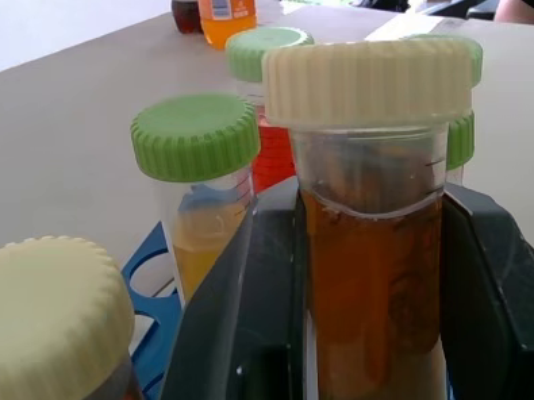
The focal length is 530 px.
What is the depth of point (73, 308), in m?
0.095
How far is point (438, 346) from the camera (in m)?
0.092
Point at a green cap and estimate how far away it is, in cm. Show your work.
Pixel: (189, 139)
Edge pixels: (134, 147), (257, 129)
Span in the image = √((257 − 134)² + (147 − 129)²) = 124 px
Real span ≈ 3.5 cm
Depth = focal length × real span / span in the image = 530 × 3.5 / 124 = 15.0 cm
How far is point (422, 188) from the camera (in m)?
0.082
